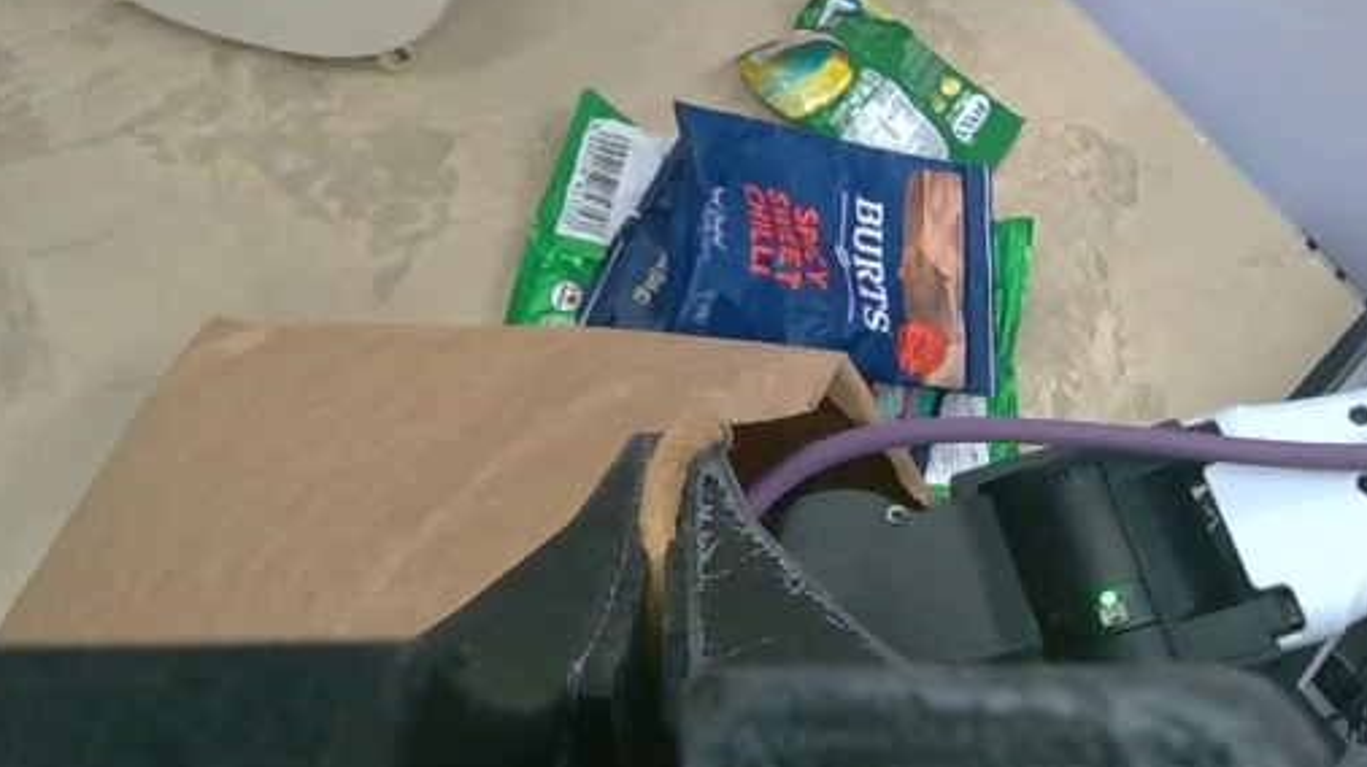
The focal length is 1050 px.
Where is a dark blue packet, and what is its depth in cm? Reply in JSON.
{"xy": [801, 239], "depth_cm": 54.3}
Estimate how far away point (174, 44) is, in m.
0.581
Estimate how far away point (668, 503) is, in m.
0.113
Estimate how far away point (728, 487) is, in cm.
11.8
